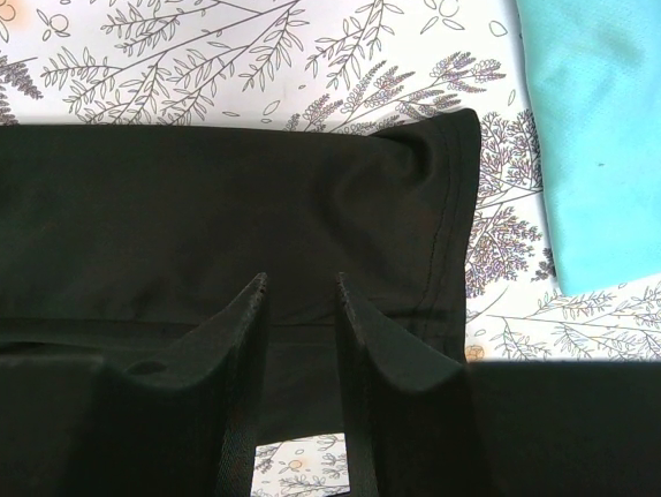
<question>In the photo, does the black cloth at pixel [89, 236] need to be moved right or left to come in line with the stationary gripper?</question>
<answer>right</answer>
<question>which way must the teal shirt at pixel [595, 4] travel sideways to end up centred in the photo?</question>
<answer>left</answer>
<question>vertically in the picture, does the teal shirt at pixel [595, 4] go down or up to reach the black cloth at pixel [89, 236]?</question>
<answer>down</answer>
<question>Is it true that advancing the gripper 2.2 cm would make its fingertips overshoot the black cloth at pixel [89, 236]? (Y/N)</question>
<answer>N.</answer>
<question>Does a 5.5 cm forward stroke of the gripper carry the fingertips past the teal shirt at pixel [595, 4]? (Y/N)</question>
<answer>N.</answer>
